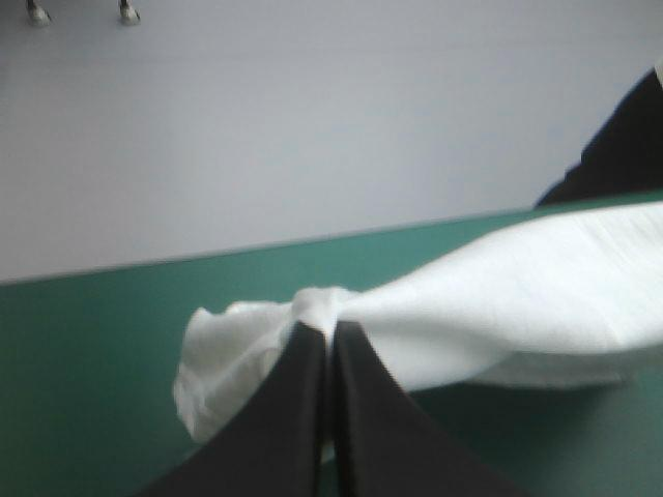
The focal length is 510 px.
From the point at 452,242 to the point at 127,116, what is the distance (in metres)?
1.10

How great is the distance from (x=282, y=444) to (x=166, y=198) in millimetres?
1229

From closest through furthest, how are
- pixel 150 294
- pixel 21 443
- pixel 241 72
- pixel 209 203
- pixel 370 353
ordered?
pixel 370 353 < pixel 21 443 < pixel 150 294 < pixel 209 203 < pixel 241 72

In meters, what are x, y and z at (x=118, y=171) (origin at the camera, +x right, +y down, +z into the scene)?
(-0.518, -0.129, 1.281)

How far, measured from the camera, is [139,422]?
1.396ft

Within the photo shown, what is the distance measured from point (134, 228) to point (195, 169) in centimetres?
22.5

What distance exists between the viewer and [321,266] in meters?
0.56

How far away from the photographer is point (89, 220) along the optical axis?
46.52 inches

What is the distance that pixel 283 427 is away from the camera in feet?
0.24

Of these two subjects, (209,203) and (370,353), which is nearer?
(370,353)

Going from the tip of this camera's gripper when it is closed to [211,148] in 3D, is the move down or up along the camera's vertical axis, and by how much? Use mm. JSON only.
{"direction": "up", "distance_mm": 230}

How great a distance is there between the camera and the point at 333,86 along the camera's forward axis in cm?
158.6

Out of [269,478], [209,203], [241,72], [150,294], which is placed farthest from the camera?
[241,72]

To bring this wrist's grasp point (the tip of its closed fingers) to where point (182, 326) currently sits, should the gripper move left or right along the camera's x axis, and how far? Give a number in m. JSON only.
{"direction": "left", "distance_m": 0.139}

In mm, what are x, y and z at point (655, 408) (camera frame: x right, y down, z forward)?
(316, 179, 498)

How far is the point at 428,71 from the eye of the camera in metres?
1.68

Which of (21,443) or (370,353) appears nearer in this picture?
(370,353)

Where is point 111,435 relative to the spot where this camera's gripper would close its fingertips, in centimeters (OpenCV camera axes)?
(-17.5, 14.0, 29.6)

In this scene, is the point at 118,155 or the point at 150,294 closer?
the point at 150,294

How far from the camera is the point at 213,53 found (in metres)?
1.65

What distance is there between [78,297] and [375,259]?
308 mm

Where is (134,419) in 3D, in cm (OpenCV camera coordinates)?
(-15.9, 16.3, 42.6)

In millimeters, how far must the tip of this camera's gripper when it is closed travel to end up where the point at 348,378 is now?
31

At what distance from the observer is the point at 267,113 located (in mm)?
1474

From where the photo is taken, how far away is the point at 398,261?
0.58 m

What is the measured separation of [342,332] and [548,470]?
0.43 metres

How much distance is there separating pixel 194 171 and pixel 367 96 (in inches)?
23.13
